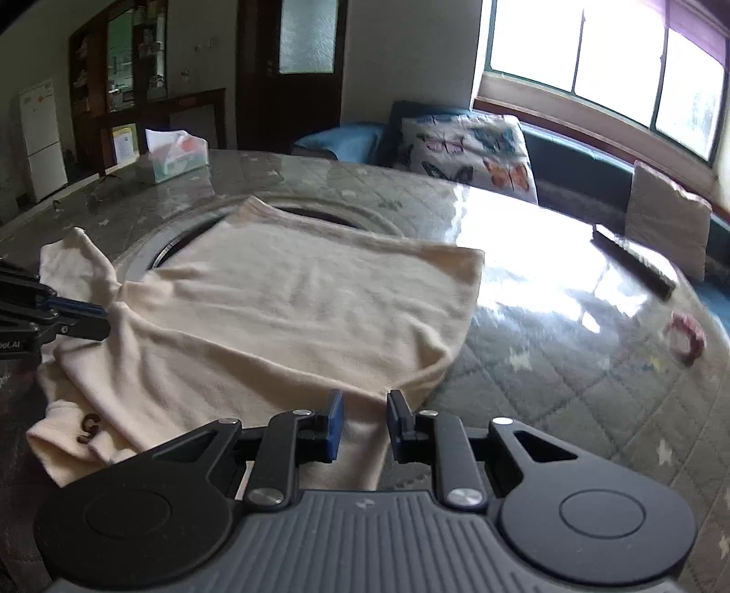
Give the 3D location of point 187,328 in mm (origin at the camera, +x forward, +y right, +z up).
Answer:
(229, -132, -10)

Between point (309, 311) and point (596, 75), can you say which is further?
point (596, 75)

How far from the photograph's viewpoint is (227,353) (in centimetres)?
19.8

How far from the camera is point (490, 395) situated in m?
0.203

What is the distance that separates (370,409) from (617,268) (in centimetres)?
41.2

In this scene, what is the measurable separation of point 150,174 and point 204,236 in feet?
0.934

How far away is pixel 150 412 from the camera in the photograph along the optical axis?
0.162 m

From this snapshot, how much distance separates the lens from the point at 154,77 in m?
1.893

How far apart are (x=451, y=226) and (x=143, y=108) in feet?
7.724

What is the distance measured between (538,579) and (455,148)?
1.568m

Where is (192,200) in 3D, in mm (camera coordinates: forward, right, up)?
(421, -246, 166)

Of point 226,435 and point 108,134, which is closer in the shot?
point 226,435

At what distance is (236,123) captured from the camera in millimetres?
2096

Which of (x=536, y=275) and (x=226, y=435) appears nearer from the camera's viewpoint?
(x=226, y=435)

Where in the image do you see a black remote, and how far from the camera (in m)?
(634, 265), 0.373 m

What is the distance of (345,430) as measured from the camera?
0.170 m

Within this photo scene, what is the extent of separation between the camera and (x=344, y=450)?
0.163 m

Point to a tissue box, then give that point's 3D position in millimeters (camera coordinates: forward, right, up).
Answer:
(176, 160), at (486, -331, 274)

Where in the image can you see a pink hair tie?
(687, 335)

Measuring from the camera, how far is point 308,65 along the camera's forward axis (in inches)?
76.67
